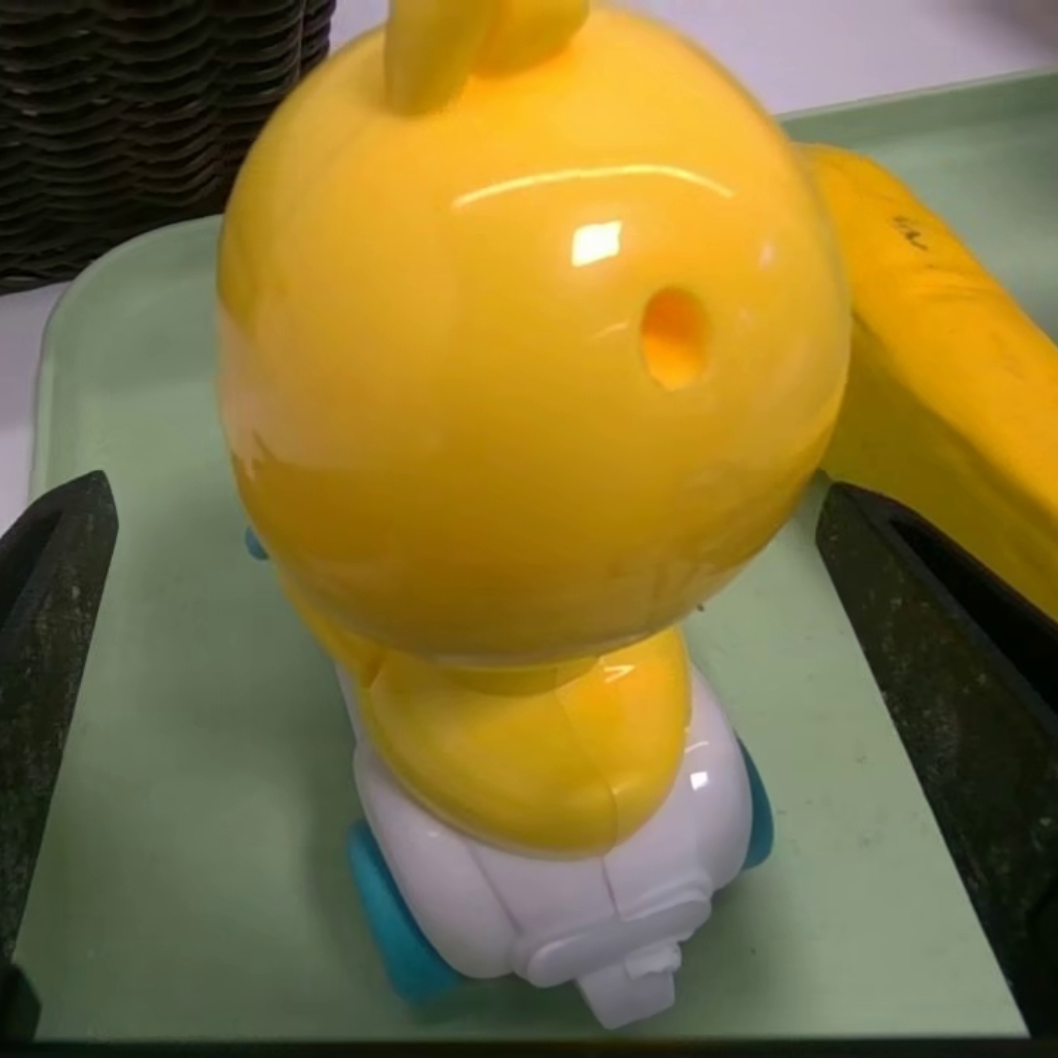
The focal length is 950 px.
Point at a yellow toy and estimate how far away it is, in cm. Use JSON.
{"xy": [532, 296], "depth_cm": 6.1}
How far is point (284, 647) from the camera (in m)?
0.172
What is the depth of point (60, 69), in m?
0.179
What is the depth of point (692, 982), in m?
0.134
